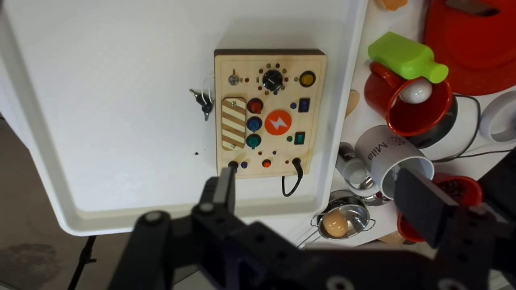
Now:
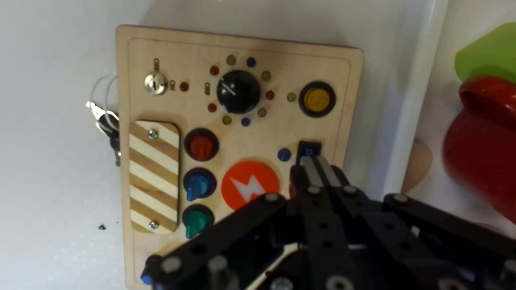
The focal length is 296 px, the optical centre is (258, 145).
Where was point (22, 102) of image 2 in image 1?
[154, 93]
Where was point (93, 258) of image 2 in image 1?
[191, 171]
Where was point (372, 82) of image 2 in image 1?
[330, 64]
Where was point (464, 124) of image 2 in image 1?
[372, 80]
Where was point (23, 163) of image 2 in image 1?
[154, 125]
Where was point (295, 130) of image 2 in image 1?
[298, 94]
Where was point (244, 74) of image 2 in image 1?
[274, 72]
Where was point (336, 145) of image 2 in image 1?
[316, 98]
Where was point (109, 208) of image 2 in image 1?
[199, 143]
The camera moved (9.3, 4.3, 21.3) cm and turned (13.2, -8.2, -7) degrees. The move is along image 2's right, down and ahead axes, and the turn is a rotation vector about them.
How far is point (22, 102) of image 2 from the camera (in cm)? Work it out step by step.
In image 1: (154, 93)
Lens distortion: small
With the camera's turn undone = (154, 93) rotated by (-13.2, 8.2, 7) degrees = (204, 153)
Disparity in x = 204 - 22 = 182 px
Pixels from centre = 204 - 258 = -54 px
Depth = (focal length * move right - pixels from centre * move ahead) / disparity = (296 * 9.3 - (-54) * 21.3) / 182 = (2752.8 - (-1150.2)) / 182 = 3903 / 182 = 21.4 cm
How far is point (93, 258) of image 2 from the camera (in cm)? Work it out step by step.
In image 1: (191, 171)
Lens distortion: small
With the camera's turn undone = (191, 171) rotated by (-13.2, 8.2, 7) degrees = (226, 235)
Disparity in x = 226 - 93 = 133 px
Pixels from centre = 226 - 258 = -32 px
Depth = (focal length * move right - pixels from centre * move ahead) / disparity = (296 * 9.3 - (-32) * 21.3) / 133 = (2752.8 - (-681.6)) / 133 = 3434.4 / 133 = 25.8 cm
